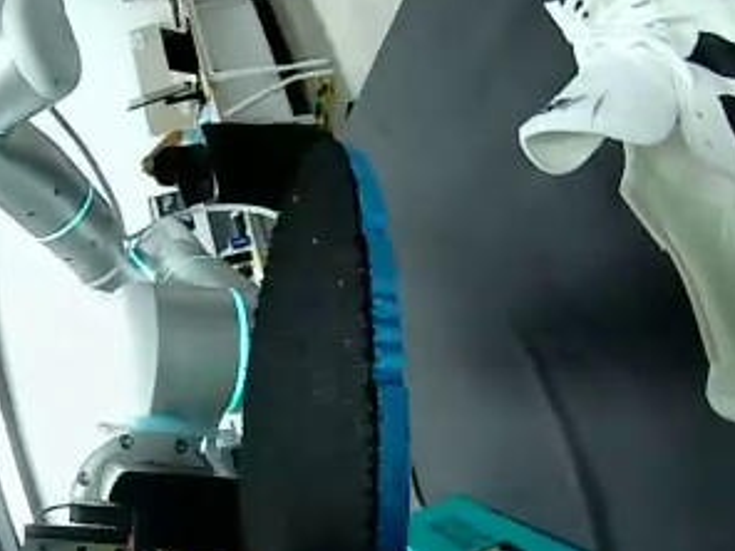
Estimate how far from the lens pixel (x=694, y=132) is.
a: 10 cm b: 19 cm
b: 19 cm

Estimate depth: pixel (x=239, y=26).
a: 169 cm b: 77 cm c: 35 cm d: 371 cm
d: 371 cm

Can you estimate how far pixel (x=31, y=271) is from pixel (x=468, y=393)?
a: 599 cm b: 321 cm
b: 321 cm

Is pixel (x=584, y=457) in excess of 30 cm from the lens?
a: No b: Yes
b: Yes

